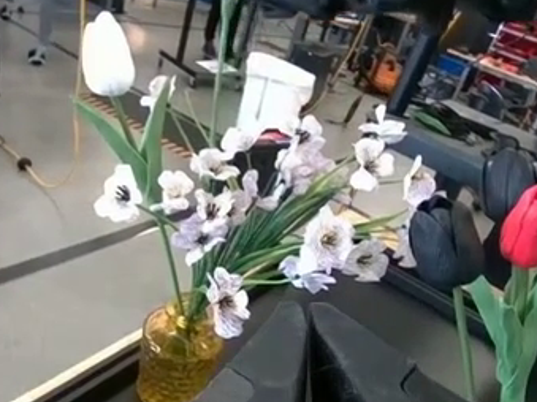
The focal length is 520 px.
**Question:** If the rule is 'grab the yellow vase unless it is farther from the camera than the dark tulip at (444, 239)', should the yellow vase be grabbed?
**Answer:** no

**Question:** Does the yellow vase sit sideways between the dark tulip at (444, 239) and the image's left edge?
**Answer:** yes

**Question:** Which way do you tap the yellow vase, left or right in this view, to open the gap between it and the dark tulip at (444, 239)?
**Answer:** left

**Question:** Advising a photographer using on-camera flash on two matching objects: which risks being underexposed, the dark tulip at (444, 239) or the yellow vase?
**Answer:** the yellow vase

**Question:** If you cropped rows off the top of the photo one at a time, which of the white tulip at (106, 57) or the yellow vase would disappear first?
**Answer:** the white tulip

